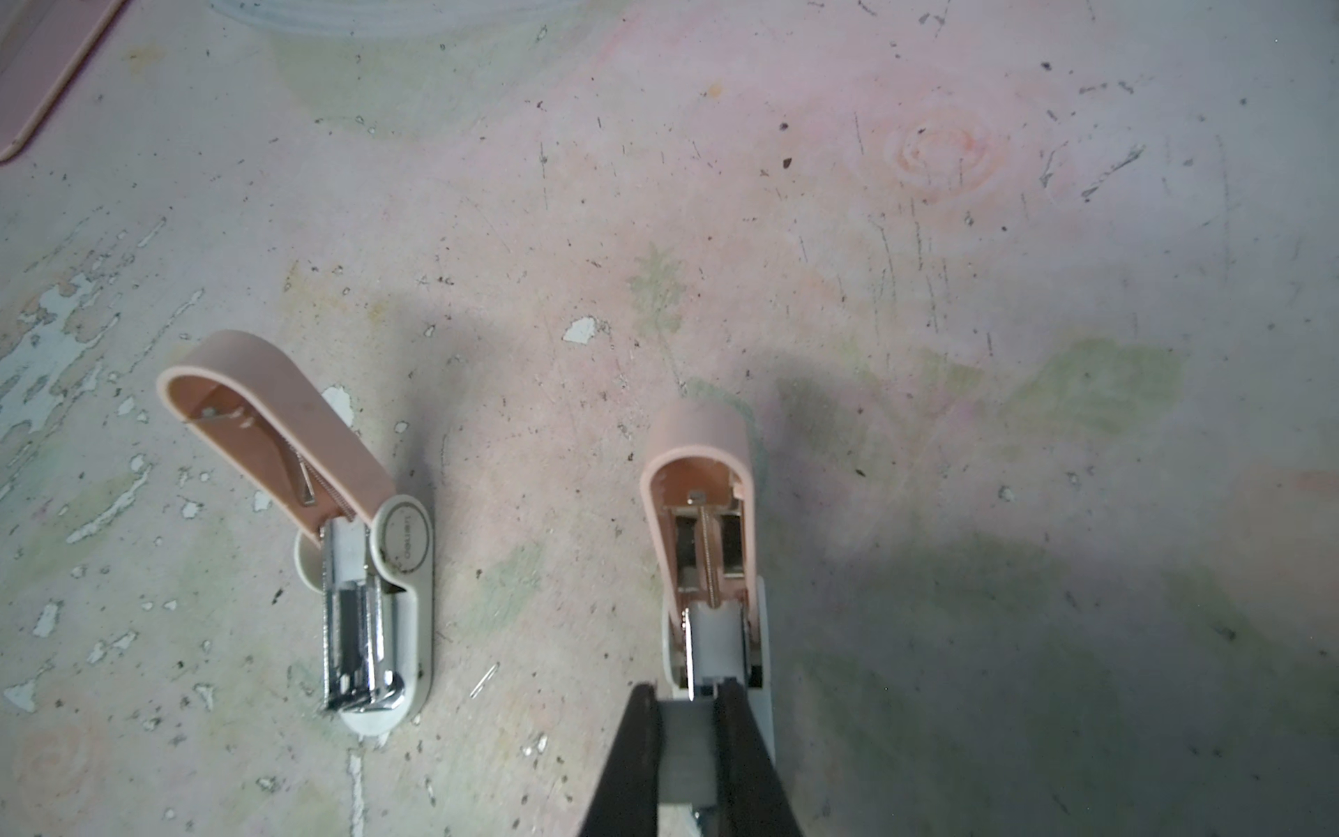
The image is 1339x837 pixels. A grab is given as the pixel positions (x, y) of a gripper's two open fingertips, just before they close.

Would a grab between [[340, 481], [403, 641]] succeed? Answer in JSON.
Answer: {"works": false, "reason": "finger_hits_object"}

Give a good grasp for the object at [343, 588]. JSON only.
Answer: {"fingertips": [[257, 575], [459, 525]]}

